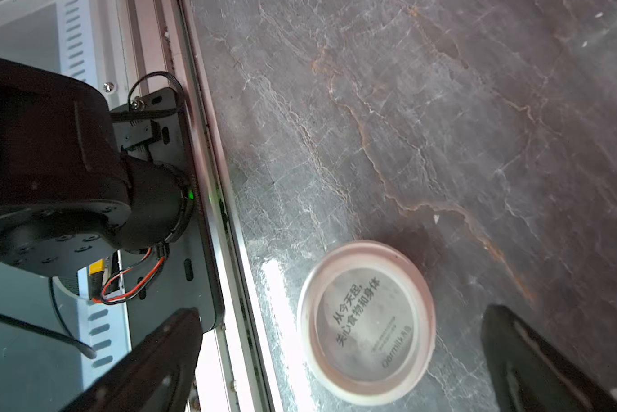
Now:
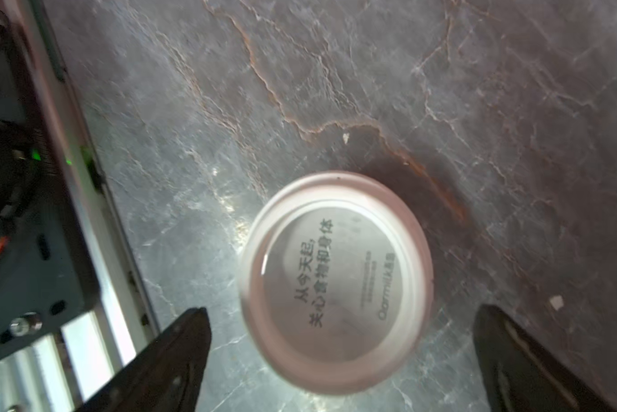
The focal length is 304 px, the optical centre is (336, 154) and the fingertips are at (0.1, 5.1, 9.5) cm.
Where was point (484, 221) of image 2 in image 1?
[552, 309]
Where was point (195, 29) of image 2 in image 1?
[321, 113]
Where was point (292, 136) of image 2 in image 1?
[392, 210]
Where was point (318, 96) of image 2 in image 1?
[415, 180]
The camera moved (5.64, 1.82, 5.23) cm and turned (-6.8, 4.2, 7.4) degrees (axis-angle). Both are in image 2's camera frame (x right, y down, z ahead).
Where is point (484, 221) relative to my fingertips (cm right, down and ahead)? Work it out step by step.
In image 1: (552, 309)
Lens distortion: small
With the camera's turn undone = (552, 309) rotated by (6.8, -4.2, -7.4) degrees = (526, 235)
Parallax in x = 526 - 484 = 42 px
Pixels from centre = 526 - 336 = 190 px
Depth = (focal length · move right - pixels from centre · move ahead) / parallax = (304 · 5.64 - 190 · 5.23) / 42 = (1714.56 - 993.7) / 42 = 720.86 / 42 = 17.2 cm
Right of the camera ≈ 8.4 cm
Down from the camera ≈ 3.5 cm
From the fingertips = (right, down, depth) - fingertips = (8.4, 3.5, 17.2) - (0.1, 5.1, 9.5) = (8.3, -1.6, 7.7) cm
Between the fingers? no
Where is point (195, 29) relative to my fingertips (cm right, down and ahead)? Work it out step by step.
In image 1: (321, 113)
Lens distortion: small
With the camera's turn undone = (321, 113) rotated by (6.8, -4.2, -7.4) degrees = (290, 79)
Parallax in x = 290 - 195 = 95 px
Pixels from centre = 290 - 336 = -46 px
Depth = (focal length · move right - pixels from centre · move ahead) / parallax = (304 · 5.64 - (-46) · 5.23) / 95 = (1714.56 - (-240.58)) / 95 = 1955.14 / 95 = 20.6 cm
Right of the camera ≈ -9.5 cm
Down from the camera ≈ -7.8 cm
From the fingertips = (right, down, depth) - fingertips = (-9.5, -7.8, 20.6) - (0.1, 5.1, 9.5) = (-9.6, -12.9, 11.1) cm
Between the fingers? no
